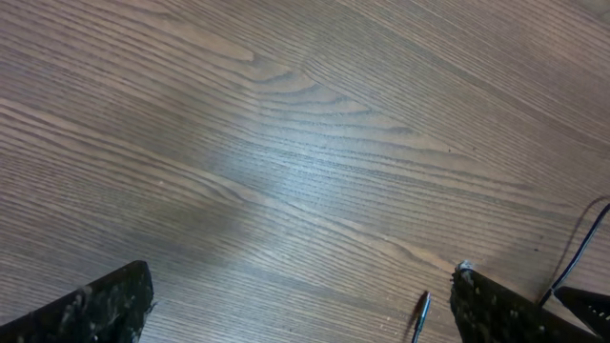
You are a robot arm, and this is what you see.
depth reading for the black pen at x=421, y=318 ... 346 millimetres.
